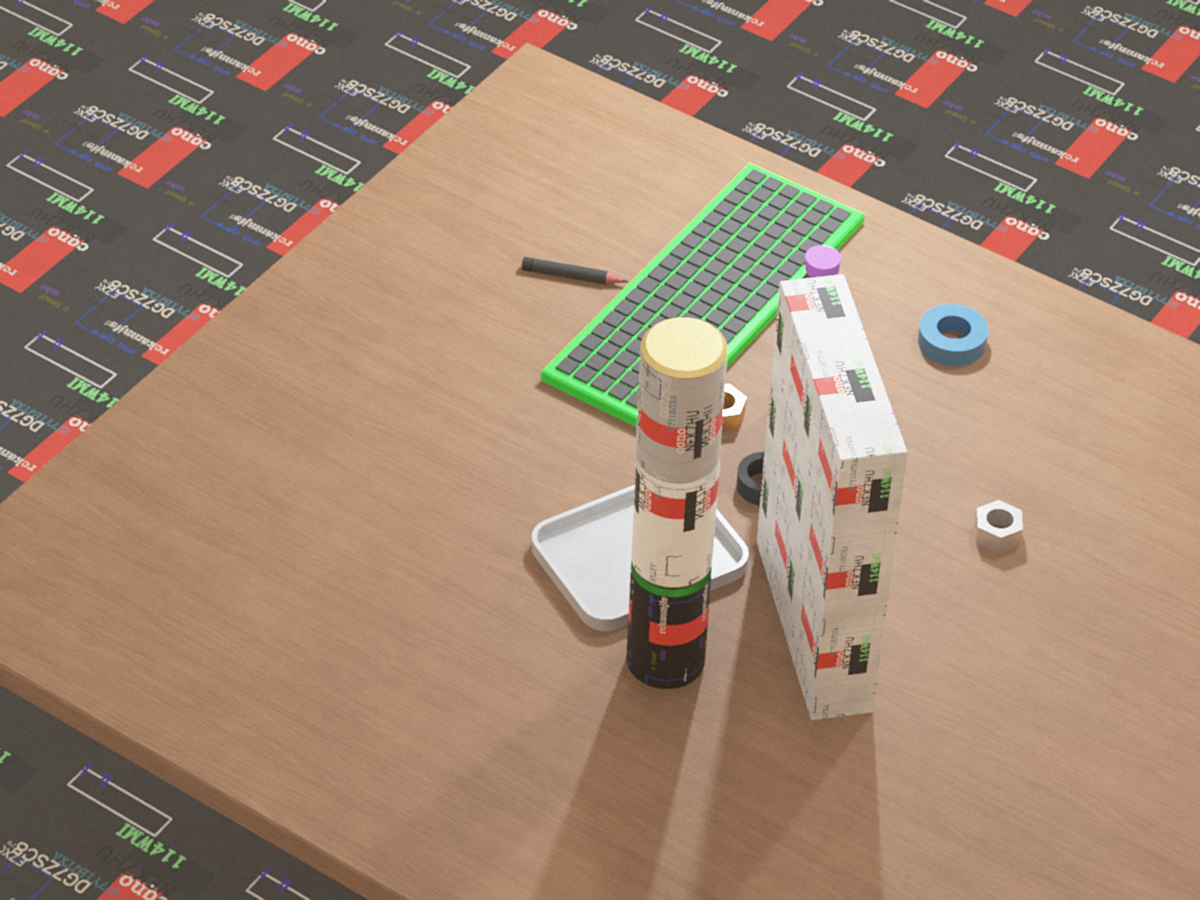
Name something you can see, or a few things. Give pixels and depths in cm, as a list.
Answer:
- can (667, 631): 266.2 cm

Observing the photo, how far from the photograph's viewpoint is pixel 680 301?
302.7 cm

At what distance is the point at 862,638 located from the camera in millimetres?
2635

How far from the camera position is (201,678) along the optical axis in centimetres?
271.3

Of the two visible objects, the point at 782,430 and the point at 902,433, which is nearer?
the point at 782,430

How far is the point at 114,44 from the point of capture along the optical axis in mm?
4483

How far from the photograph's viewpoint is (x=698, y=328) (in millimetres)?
2492

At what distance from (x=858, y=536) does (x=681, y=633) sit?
0.649ft

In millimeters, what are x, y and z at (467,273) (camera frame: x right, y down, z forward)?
(-124, -166, 3072)

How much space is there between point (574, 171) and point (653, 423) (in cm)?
72.3

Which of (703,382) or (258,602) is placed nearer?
(703,382)

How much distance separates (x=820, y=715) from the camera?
2.70m

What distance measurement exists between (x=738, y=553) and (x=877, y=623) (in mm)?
229

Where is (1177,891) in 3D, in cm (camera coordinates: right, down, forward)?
(45.6, 34.9, 258.5)

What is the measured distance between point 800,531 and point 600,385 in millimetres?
357

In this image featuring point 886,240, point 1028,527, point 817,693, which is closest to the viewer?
point 817,693

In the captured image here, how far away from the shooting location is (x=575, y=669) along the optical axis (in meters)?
2.73

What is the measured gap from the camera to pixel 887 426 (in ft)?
8.22
